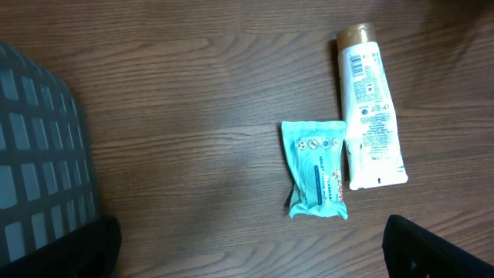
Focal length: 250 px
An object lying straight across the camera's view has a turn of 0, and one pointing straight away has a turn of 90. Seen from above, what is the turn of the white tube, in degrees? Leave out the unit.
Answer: 83
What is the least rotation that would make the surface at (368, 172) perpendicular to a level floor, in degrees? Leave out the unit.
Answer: 68
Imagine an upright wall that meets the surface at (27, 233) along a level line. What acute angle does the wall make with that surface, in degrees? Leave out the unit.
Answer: 7
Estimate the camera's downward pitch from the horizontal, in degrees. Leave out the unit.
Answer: 84
